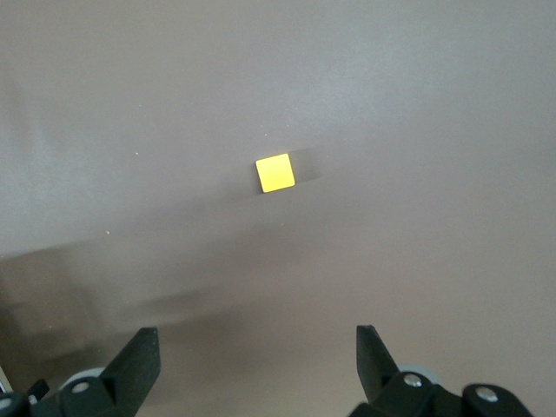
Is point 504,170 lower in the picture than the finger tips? no
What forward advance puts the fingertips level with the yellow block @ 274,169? around 35.8 centimetres
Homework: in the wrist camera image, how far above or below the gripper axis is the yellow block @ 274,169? up by 7.9 centimetres
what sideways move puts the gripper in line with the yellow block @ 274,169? right by 0.6 centimetres
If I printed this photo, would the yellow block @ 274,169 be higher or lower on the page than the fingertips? higher
